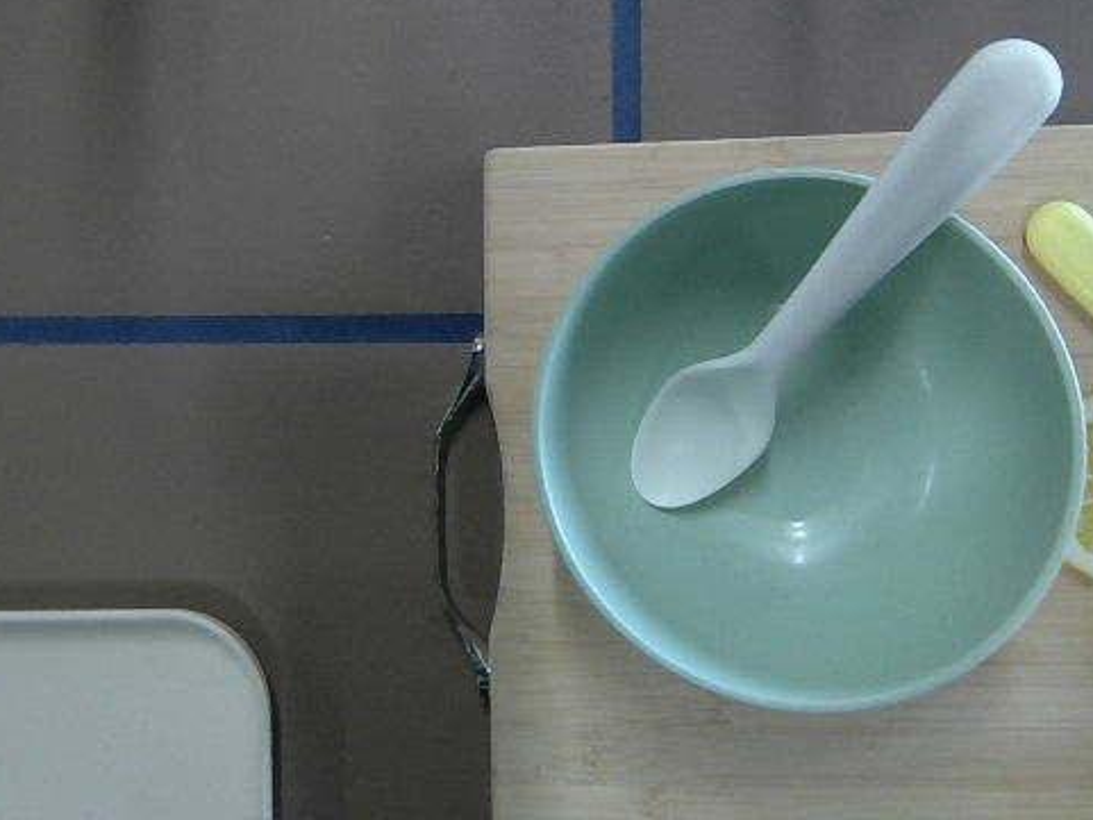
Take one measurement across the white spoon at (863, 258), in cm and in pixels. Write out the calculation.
Physical size: about 15.9 cm
Edges: (642, 494), (1052, 57)
Apparent size = sqrt((1052 - 642)^2 + (494 - 57)^2) = 599 px
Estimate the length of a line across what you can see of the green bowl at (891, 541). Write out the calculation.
Physical size: about 13.3 cm
Edges: (811, 171), (811, 709)
Apparent size = 709 - 171 = 538 px
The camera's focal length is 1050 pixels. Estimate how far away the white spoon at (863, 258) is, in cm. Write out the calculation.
Distance = focal length * physical size / apparent size = 1050 * 15.9 / 599 = 27.9 cm
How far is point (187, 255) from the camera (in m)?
0.373
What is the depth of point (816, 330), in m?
0.277
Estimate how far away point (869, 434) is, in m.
0.306
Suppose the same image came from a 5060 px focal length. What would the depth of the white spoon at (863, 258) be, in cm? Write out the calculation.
Distance = focal length * physical size / apparent size = 5060 * 15.9 / 599 = 134.3 cm
